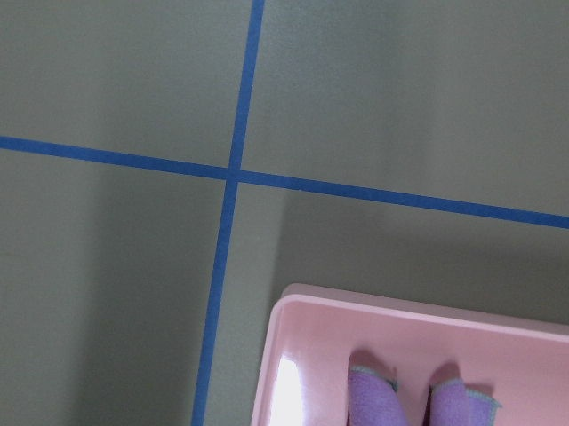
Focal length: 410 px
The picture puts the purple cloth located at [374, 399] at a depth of 30 cm.
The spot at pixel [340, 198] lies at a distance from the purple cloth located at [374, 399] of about 15 cm.
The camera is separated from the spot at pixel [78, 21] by 34 cm.
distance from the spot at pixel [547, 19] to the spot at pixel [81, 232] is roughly 43 cm
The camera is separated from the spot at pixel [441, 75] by 34 cm.
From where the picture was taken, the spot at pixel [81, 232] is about 33 cm away.
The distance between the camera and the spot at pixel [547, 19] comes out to 34 cm.
